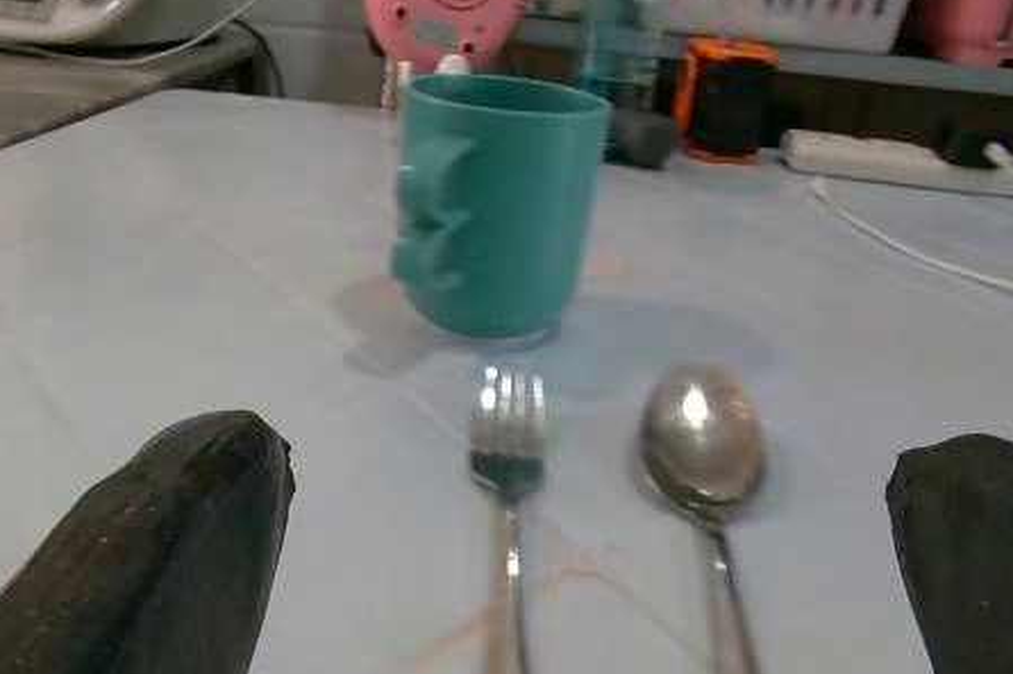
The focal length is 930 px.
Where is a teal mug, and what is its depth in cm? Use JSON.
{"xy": [500, 153], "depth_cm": 32.1}
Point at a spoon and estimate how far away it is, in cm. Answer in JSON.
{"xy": [702, 448], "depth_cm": 27.8}
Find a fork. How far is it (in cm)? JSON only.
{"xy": [505, 420], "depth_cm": 30.3}
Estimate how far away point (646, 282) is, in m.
0.457
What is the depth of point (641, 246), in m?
0.510
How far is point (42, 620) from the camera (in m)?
0.062
